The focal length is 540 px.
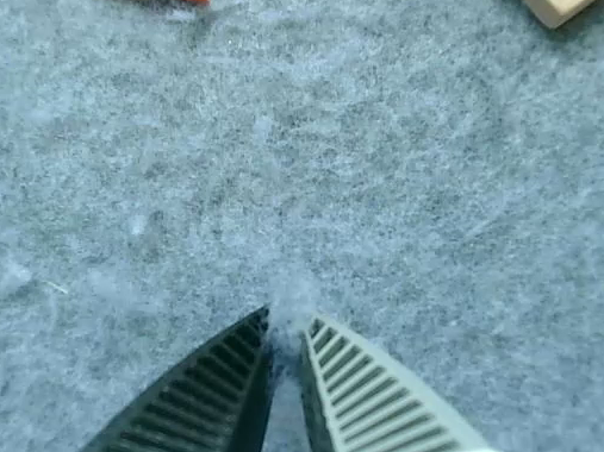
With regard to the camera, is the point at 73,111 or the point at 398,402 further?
the point at 73,111

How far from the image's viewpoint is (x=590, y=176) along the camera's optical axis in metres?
0.13

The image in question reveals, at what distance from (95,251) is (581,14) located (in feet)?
0.44

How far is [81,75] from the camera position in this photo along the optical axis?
0.14 metres

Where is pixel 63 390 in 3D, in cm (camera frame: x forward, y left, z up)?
(13.9, 6.1, -4.2)

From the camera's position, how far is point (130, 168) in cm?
14.1

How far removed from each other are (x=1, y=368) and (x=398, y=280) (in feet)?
0.35

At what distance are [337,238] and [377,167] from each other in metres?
0.02

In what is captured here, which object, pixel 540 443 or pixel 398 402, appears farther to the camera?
pixel 540 443

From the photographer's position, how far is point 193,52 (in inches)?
5.55

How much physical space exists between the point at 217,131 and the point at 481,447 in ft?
0.31

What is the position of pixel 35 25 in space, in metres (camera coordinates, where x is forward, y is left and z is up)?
(0.148, 0.072, 0.054)

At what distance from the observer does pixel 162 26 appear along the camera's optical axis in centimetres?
14.3

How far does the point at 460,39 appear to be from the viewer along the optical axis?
0.434ft

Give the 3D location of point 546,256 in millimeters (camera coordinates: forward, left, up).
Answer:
(126, -57, -7)

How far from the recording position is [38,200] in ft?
0.47

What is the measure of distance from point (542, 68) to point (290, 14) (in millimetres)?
63

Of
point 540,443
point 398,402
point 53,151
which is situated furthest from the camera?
point 53,151

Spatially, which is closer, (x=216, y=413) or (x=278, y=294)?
(x=216, y=413)

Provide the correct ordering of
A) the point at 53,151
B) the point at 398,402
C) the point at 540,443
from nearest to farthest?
the point at 398,402, the point at 540,443, the point at 53,151

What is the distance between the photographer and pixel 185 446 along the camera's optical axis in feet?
0.28

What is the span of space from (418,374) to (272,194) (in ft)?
0.19

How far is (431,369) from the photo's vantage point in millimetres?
127
